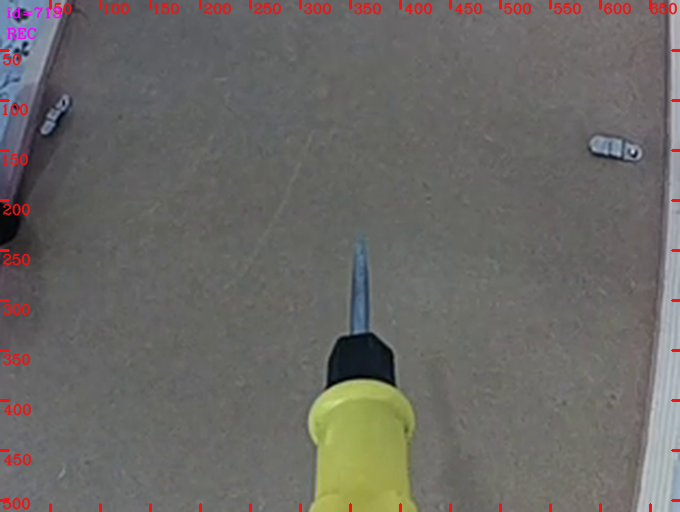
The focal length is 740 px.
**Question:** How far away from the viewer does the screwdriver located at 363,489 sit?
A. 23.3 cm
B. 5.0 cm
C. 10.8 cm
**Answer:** C. 10.8 cm

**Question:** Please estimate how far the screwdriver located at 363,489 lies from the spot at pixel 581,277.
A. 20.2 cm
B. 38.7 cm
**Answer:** A. 20.2 cm

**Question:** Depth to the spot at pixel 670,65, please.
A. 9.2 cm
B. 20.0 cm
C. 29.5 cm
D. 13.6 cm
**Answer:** C. 29.5 cm

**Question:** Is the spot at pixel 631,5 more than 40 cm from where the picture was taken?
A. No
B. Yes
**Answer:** A. No

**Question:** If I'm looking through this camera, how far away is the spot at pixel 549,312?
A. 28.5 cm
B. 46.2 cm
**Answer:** A. 28.5 cm

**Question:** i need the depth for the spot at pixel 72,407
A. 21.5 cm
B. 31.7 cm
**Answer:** B. 31.7 cm

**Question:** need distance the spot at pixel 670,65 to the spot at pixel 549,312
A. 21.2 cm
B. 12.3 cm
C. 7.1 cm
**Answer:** B. 12.3 cm

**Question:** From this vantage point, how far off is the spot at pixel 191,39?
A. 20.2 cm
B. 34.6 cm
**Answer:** B. 34.6 cm

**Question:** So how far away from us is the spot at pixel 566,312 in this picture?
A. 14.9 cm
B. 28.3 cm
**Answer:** B. 28.3 cm

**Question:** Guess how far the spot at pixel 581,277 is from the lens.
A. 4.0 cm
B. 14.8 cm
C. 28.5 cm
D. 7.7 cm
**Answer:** C. 28.5 cm

